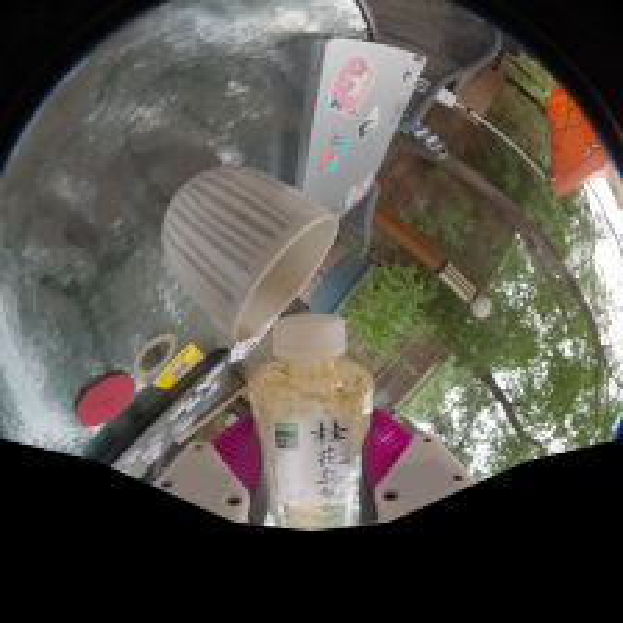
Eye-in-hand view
depth of the point at (257, 173) Depth: 0.12 m.
Which is closer to the camera if you compare the point at (371, 171) and the point at (438, 404)? The point at (371, 171), it seems.
How far away from the viewer does the point at (432, 198) sit? I'd estimate 2.80 m.
Give me the range from the camera to the point at (426, 118). 2.56 m, roughly.
what is distance of the point at (390, 196) to the camera The point at (390, 196) sits about 2.95 m away.
